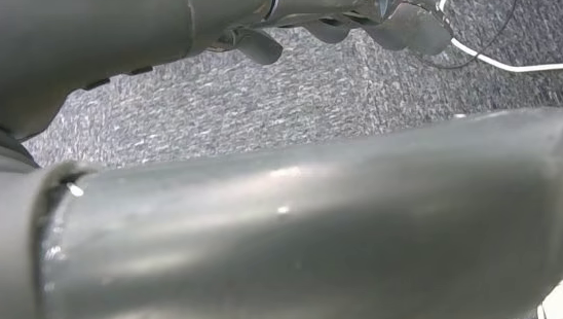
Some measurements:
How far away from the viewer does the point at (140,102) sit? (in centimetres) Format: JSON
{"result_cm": 88.2}

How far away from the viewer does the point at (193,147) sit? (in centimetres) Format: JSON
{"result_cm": 79.8}

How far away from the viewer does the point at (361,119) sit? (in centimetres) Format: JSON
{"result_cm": 69.1}

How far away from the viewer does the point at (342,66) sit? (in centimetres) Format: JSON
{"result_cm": 74.1}

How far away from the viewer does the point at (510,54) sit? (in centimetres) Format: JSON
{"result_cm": 62.4}

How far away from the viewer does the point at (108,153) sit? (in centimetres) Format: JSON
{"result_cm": 86.5}

